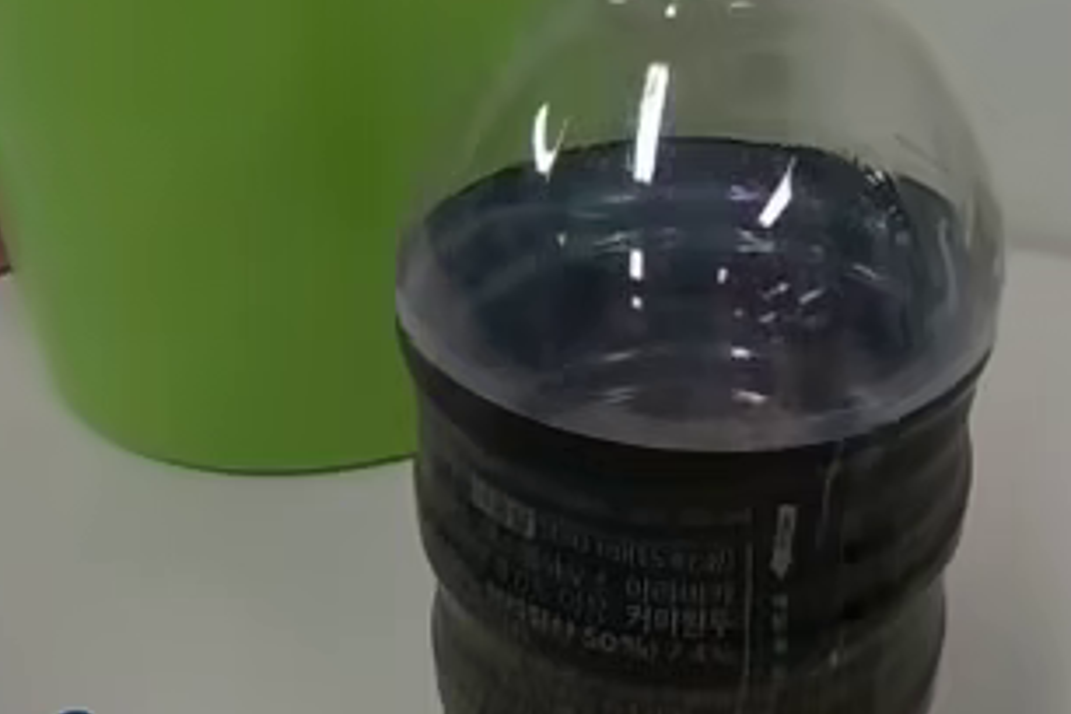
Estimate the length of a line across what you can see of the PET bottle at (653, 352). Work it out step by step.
Real size ≈ 6.2 cm
Edge pixels: (397, 309), (970, 406)
Size in the image = sqrt((970 - 397)^2 + (406 - 309)^2) = 581 px
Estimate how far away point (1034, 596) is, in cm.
27.9
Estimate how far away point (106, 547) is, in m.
0.295
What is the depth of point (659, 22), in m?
0.132
